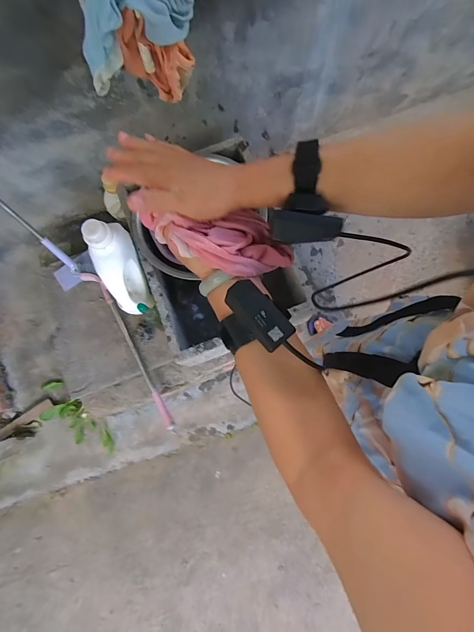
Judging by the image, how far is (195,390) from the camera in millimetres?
1389

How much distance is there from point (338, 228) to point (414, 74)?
4.715 feet

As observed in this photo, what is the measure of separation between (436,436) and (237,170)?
0.29 meters

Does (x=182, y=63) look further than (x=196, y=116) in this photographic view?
No

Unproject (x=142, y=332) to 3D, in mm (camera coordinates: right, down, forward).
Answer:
(-324, 58, 1111)

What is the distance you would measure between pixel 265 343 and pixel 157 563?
1424 mm

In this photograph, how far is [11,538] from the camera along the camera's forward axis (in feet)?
4.34

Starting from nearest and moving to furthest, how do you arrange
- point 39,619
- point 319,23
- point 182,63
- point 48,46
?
1. point 182,63
2. point 48,46
3. point 319,23
4. point 39,619

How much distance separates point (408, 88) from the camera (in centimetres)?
136.0

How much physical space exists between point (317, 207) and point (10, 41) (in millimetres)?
844

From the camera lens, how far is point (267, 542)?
130.1 centimetres

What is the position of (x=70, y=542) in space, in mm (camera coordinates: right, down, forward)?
(-683, 932, 1330)

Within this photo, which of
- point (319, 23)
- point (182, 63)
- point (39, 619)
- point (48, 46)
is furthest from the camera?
point (39, 619)

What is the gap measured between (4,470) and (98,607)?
663 millimetres

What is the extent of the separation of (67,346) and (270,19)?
1159mm

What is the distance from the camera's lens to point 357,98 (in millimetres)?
1312

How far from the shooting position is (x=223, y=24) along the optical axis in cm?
84.3

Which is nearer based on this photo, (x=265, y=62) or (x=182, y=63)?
(x=182, y=63)

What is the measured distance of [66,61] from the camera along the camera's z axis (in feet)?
2.55

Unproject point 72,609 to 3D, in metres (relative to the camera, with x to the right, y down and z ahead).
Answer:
(-0.648, 1.154, 1.274)

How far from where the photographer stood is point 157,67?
526 millimetres

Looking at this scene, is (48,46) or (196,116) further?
(196,116)

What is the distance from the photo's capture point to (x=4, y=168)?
100.4 cm
